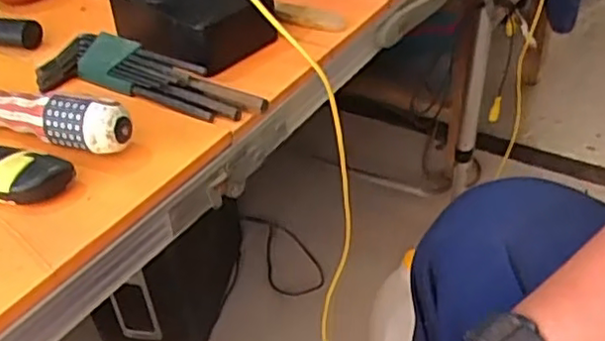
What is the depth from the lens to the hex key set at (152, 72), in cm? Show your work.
Edge pixels: (41, 65), (269, 104)
Physical size across the view ≈ 16.1 cm
Size in the image = √((269 − 41)² + (104 − 65)²) = 231 px
Focal length ≈ 660 px
Distance = focal length × physical size / size in the image = 660 × 16.1 / 231 = 46.0 cm
